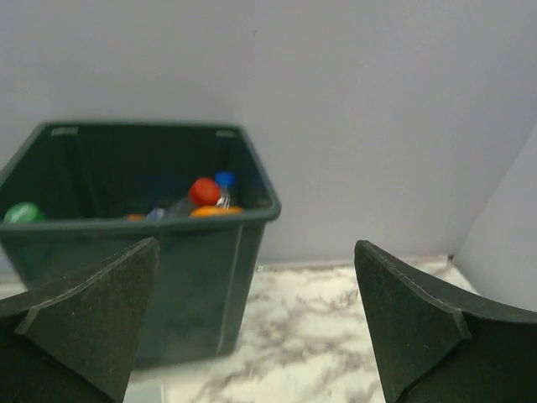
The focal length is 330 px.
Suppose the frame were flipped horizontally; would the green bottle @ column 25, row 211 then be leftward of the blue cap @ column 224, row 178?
no
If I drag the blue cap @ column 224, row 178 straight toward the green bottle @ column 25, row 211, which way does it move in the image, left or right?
left
